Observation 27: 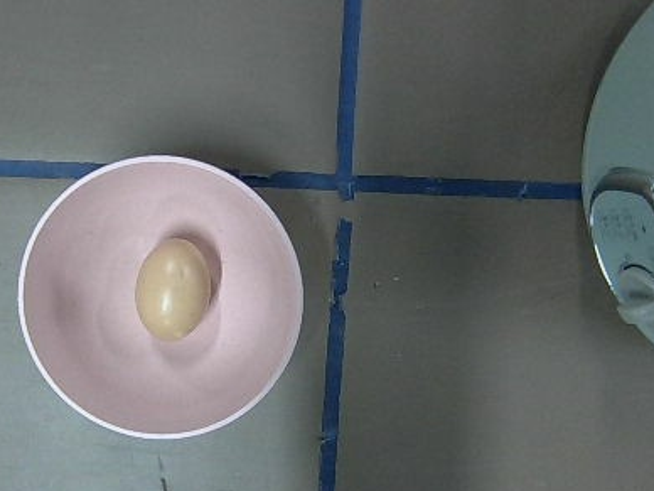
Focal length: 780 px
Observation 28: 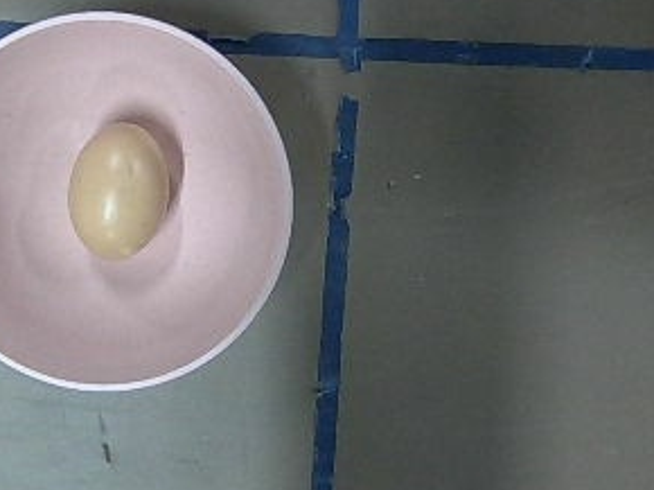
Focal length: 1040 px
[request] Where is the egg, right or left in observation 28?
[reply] Left.
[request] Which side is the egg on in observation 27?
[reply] Left.
